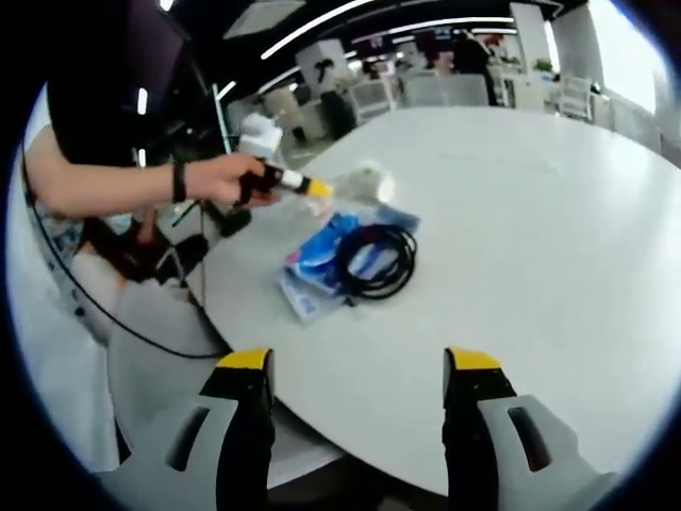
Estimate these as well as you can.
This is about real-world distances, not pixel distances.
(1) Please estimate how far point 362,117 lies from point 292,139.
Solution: 234.1 cm
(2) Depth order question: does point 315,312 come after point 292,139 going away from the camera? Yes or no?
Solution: no
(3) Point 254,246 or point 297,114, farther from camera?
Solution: point 297,114
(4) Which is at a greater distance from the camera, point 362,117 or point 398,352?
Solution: point 362,117
